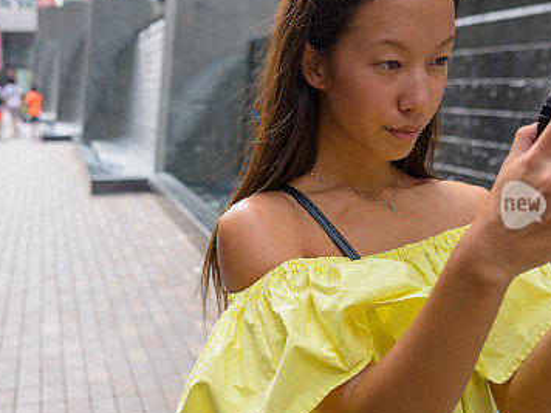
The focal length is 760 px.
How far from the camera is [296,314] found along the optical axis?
100 cm

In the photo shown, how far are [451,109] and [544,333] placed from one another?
7.05m

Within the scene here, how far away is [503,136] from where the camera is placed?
699 cm

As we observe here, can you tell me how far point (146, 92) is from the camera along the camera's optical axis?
17822 millimetres

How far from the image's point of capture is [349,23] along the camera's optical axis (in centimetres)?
112

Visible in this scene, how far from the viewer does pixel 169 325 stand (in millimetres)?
5358

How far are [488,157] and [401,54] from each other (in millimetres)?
6404

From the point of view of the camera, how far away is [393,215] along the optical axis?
1.30 m

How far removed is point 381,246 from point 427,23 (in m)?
0.35

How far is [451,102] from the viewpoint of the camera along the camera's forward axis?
798cm

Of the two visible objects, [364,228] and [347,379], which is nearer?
[347,379]

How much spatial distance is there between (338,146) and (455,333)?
494mm

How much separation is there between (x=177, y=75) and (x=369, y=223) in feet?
36.7

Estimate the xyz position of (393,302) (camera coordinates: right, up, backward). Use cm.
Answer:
(16, -13, -106)

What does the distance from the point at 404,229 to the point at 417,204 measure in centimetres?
9

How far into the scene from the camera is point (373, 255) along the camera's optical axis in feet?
3.90

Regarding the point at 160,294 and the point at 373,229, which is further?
the point at 160,294

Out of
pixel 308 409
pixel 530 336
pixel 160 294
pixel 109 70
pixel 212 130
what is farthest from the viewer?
pixel 109 70

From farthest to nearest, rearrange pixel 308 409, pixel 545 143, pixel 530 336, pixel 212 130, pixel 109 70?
pixel 109 70 > pixel 212 130 > pixel 530 336 > pixel 308 409 > pixel 545 143

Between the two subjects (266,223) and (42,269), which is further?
(42,269)

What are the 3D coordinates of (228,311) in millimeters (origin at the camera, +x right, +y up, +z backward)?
(-70, -155, -1110)

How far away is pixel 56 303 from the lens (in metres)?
5.86

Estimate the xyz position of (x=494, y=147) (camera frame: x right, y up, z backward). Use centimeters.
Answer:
(201, 54, -714)
